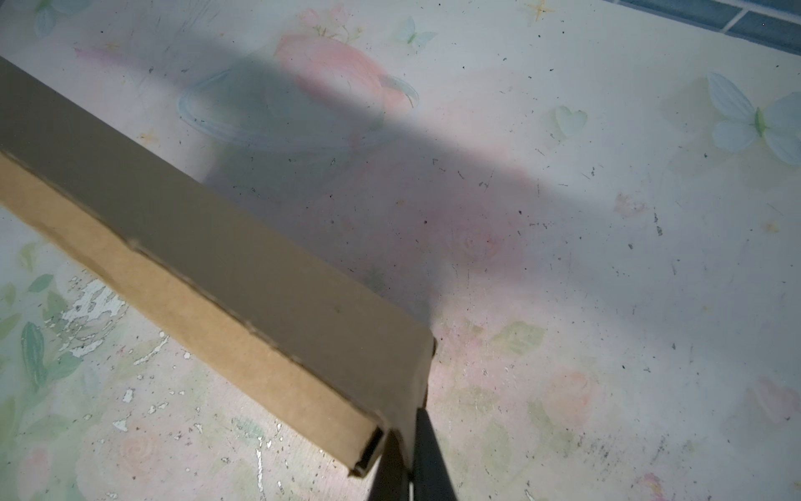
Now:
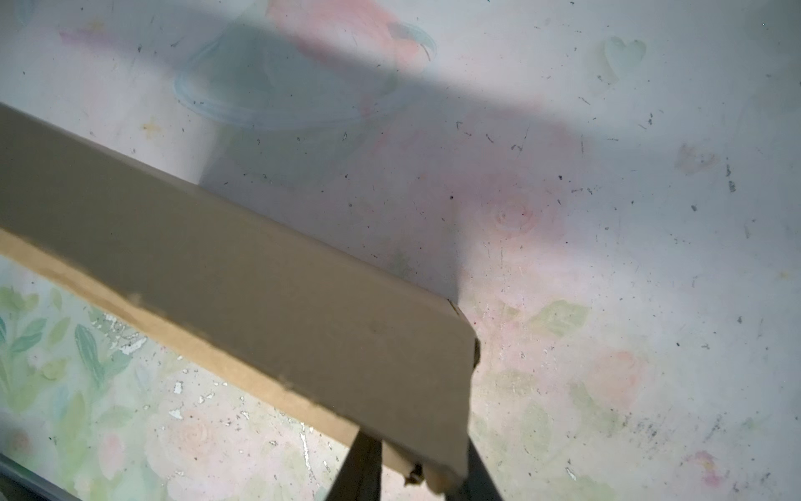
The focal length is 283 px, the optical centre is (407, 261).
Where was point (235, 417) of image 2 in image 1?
[187, 430]
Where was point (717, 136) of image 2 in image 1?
[645, 189]
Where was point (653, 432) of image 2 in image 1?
[606, 453]
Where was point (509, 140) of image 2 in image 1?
[477, 177]
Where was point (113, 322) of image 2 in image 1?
[69, 321]
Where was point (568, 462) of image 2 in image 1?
[527, 484]
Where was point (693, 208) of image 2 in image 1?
[630, 246]
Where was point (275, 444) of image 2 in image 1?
[228, 461]
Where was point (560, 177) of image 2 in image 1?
[519, 212]
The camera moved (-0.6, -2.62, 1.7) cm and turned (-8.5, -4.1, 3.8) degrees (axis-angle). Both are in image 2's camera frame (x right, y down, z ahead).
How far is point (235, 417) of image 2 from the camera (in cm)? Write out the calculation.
Match in image 1: (187, 430)
Lens distortion: small, but non-square pixels can throw off triangulation
Depth by eye ≈ 28.0 cm
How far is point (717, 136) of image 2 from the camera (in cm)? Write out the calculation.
Match in image 1: (645, 189)
Lens distortion: small
With the camera's turn undone = (645, 189) rotated by (8.5, 4.1, -3.8) degrees = (690, 117)
Parallax in x = 690 − 717 = -27 px
Pixels from centre = 690 − 407 = 283 px
Depth = (focal length × move right − pixels from centre × move ahead) / parallax = (283 × (-0.6) − 283 × 1.7) / (-27) = (-169.8 − 481.1) / (-27) = -650.9 / (-27) = 24.1 cm
